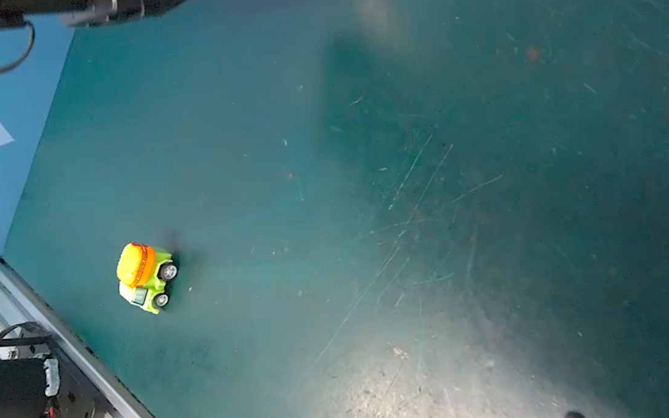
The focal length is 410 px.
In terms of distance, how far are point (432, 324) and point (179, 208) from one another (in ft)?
0.847

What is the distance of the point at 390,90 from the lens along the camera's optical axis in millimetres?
259

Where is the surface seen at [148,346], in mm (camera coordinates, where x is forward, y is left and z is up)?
(366, 156, -109)

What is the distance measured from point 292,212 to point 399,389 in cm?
13.3

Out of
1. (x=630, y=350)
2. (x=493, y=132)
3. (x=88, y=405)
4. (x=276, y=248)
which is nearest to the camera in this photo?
(x=630, y=350)

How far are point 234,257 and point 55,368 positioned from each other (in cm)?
24.7

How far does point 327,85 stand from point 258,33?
0.106m

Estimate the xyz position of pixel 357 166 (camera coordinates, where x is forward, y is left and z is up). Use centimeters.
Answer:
(26.4, -1.6, 2.6)

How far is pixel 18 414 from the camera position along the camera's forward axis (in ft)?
1.307

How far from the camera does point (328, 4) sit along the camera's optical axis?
0.312 metres

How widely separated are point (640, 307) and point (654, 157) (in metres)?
0.060

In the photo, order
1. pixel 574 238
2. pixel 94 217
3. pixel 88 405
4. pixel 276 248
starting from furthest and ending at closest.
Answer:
pixel 94 217 → pixel 88 405 → pixel 276 248 → pixel 574 238

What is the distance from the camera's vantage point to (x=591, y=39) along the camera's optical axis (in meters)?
0.189

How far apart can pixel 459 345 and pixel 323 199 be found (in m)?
0.124

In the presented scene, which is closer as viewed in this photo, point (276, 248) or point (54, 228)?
point (276, 248)

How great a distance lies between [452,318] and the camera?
0.206 m

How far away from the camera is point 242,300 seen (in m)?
0.305

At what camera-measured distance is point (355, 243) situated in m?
0.253

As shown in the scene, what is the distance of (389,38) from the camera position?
0.880ft

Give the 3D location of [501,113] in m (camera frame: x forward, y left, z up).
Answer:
(0.210, -0.089, 0.047)

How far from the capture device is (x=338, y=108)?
0.933 ft

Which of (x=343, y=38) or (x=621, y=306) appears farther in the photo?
(x=343, y=38)

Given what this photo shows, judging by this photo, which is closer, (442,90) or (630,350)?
(630,350)
